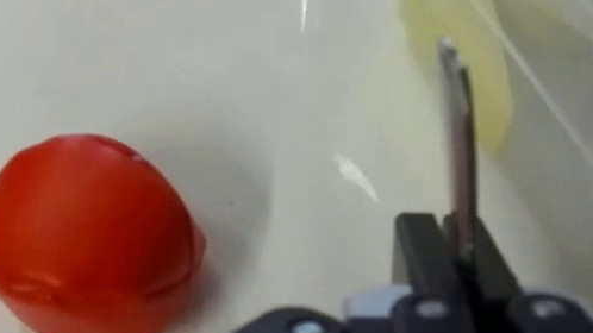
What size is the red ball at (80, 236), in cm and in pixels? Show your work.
True span ≈ 6.0 cm
Edges: (7, 162), (168, 324)
Span in the image = sqrt((168 - 7)^2 + (324 - 162)^2) = 228 px
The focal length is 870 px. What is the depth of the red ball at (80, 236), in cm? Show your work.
Distance from the camera = focal length * true span / span in the image = 870 * 6.0 / 228 = 22.9 cm
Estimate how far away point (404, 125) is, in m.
0.281
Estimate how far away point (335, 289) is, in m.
0.257
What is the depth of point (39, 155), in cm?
22.6
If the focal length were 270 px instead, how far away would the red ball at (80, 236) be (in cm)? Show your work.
Distance from the camera = focal length * true span / span in the image = 270 * 6.0 / 228 = 7.1 cm
